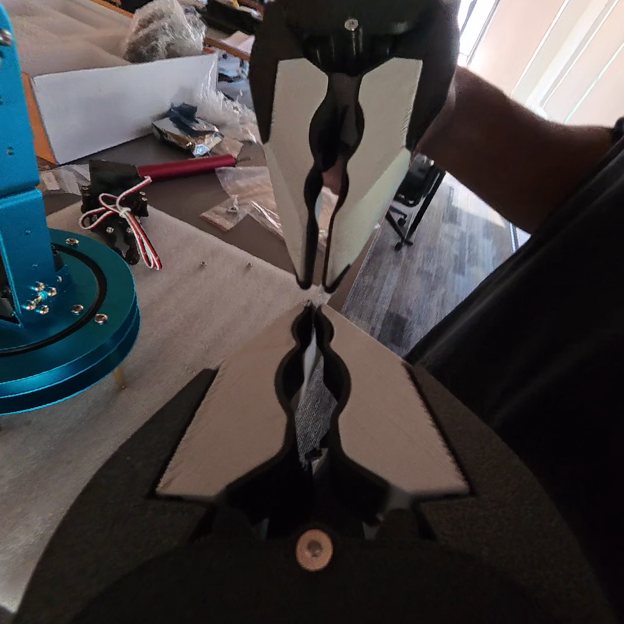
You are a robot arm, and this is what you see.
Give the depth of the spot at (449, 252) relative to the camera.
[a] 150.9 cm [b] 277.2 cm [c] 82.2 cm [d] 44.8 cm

[b]

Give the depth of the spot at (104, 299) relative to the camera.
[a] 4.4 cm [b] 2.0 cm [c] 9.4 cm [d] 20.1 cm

[d]

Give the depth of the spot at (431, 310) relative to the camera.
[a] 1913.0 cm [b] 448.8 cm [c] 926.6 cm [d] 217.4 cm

[d]

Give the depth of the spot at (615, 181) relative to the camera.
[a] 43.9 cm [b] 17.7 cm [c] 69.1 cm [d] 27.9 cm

[b]

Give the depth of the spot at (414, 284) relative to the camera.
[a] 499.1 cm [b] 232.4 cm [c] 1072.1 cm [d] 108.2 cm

[b]

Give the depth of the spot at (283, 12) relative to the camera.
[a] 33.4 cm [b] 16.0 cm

[b]

